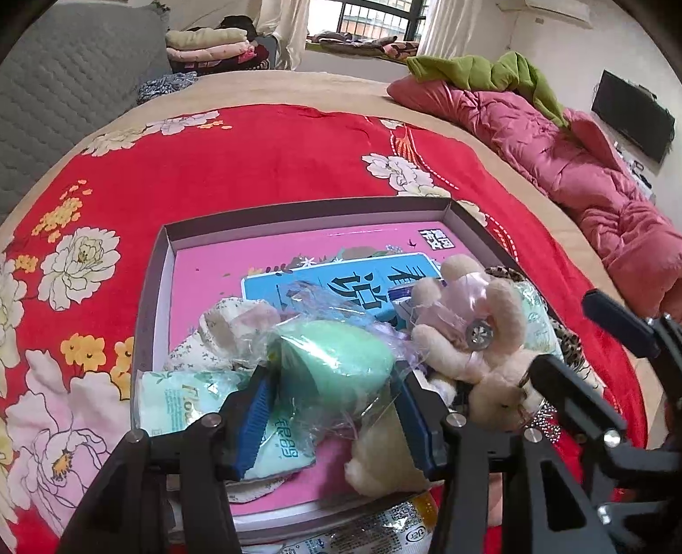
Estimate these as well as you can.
Of the shallow box @ (293, 213) and the green sponge @ (338, 360), the one with the larger depth is the shallow box.
Of the red flowered blanket @ (249, 164) and the plush toy @ (466, 324), the camera is farther from the red flowered blanket.
Relative to the camera, the spot at pixel (364, 99) is deeper than the spot at pixel (217, 409) by seventy centimetres.
In camera coordinates, the spot at pixel (252, 323) has a depth of fourteen centimetres.
In terms of distance to the camera, between the spot at pixel (223, 419) and the spot at pixel (454, 81) the larger belongs to the spot at pixel (454, 81).
Along the camera's viewing axis, the spot at pixel (432, 521) is ten centimetres out.
The spot at pixel (307, 94) has a depth from the camera of seventy-two centimetres.
As the crow flies, the red flowered blanket @ (249, 164) to the shallow box @ (293, 213) is fourteen centimetres.
